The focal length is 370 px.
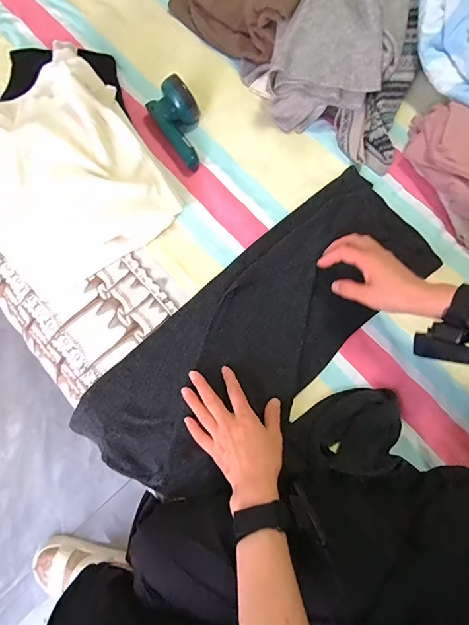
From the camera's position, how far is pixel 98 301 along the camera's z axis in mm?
542

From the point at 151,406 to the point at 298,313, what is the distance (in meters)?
0.246

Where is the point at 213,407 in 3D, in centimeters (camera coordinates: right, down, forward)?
(-2.8, 12.3, 47.4)

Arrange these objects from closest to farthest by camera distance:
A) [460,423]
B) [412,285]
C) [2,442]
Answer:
[412,285], [460,423], [2,442]

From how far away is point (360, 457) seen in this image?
46.8 cm

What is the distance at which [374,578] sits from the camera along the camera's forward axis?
379 mm

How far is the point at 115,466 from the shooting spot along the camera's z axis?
49.4 cm

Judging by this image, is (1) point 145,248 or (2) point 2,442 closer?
(1) point 145,248

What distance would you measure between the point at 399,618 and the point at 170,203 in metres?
0.557

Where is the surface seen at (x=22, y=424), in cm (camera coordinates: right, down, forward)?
(-53.5, 28.2, 92.9)

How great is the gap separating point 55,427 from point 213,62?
35.68 inches

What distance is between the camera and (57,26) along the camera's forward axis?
0.688m

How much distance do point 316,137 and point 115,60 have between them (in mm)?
391

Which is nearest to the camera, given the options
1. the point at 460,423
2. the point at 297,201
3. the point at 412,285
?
the point at 412,285

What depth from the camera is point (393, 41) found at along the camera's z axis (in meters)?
0.571

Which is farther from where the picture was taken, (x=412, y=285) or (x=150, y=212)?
(x=150, y=212)

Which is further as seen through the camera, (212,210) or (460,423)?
(212,210)

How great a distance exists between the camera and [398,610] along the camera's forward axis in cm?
35.8

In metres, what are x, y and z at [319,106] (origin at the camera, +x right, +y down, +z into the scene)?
(0.142, -0.344, 0.616)

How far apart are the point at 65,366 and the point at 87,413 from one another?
0.255 ft

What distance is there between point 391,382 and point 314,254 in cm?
21.5

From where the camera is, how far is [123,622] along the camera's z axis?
40.5 centimetres

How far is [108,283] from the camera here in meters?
0.550
